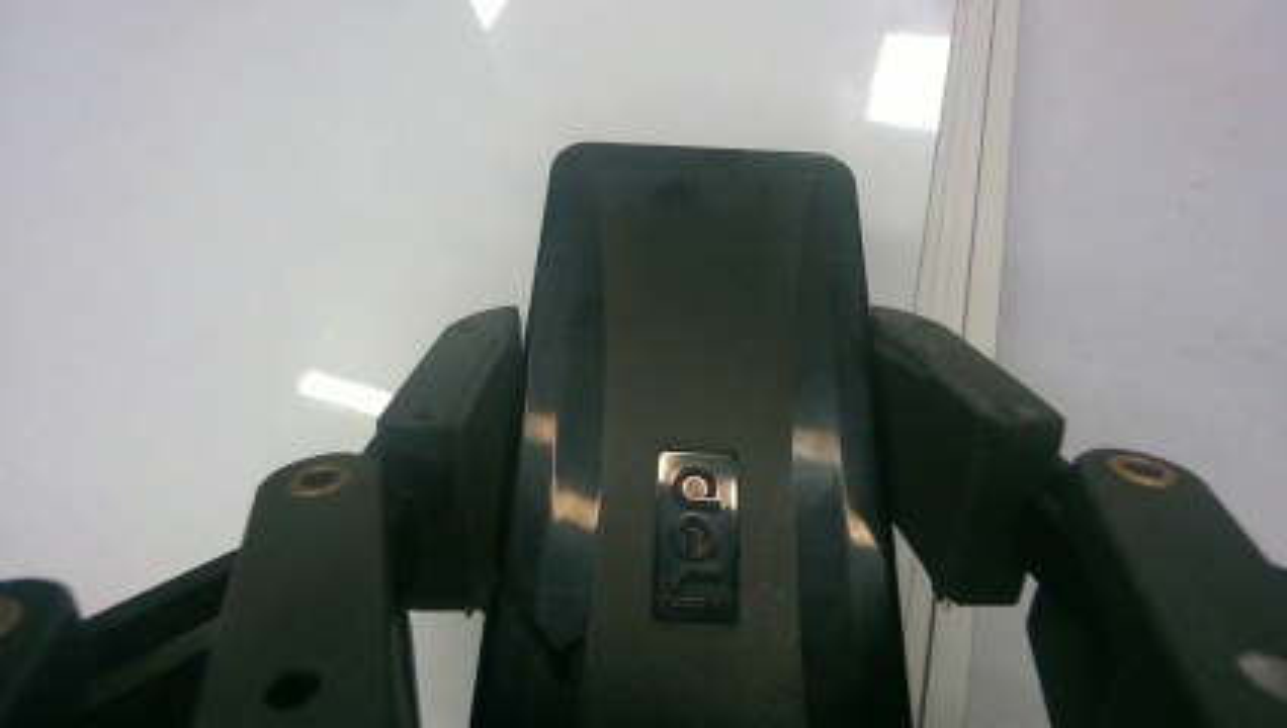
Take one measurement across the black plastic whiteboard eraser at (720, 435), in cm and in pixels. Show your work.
True size: about 4.4 cm
Endpoints: (526, 435), (875, 435)
Size in the image = 875 - 526 = 349 px
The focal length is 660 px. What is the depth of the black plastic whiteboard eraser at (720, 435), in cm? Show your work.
Distance from the camera = focal length * true size / size in the image = 660 * 4.4 / 349 = 8.3 cm
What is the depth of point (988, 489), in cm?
7.1
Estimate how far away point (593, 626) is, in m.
0.07
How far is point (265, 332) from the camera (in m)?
0.16
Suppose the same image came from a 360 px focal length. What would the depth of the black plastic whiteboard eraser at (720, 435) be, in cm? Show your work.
Distance from the camera = focal length * true size / size in the image = 360 * 4.4 / 349 = 4.5 cm
